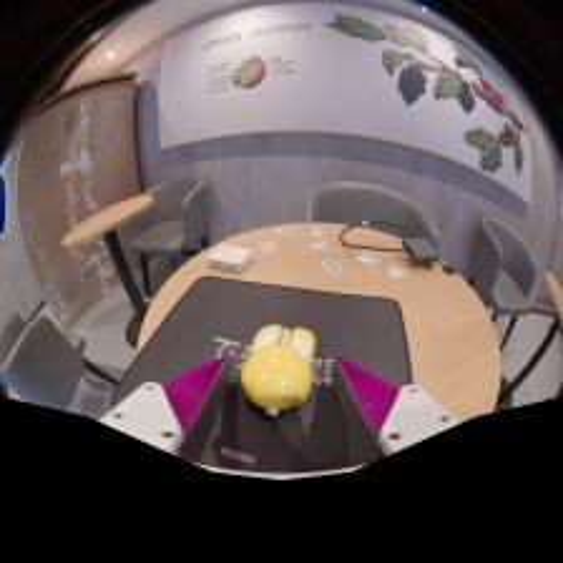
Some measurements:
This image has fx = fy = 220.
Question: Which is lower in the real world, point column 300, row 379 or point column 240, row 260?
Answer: Point column 240, row 260

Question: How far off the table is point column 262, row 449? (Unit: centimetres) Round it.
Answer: 0 centimetres

